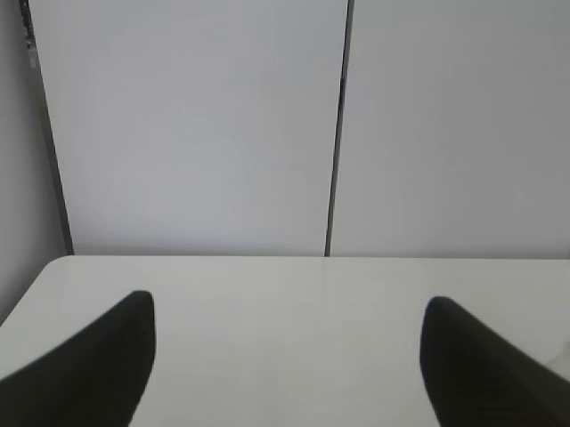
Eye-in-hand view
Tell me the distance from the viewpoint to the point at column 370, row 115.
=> around 0.602 meters
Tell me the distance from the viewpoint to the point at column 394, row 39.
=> around 0.558 meters
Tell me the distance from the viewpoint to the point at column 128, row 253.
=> around 0.687 meters
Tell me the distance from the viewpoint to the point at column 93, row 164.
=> around 0.617 meters
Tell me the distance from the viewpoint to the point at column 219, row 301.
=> around 0.581 meters
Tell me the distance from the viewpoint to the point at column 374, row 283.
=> around 0.632 meters
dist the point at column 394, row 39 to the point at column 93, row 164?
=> around 0.439 meters
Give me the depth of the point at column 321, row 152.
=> around 0.624 meters
